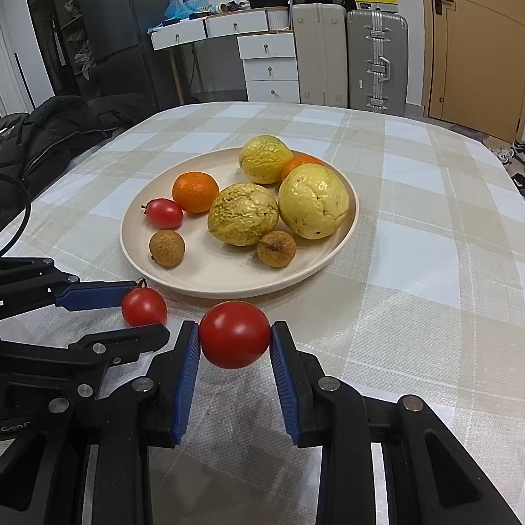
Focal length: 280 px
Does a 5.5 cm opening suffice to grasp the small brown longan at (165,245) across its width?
yep
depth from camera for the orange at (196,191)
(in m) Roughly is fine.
Depth: 0.25 m.
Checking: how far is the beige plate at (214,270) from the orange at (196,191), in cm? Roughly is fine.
approx 8 cm
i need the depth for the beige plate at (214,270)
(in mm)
Looks like 216 mm.
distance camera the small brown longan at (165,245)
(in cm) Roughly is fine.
It's about 21 cm away.
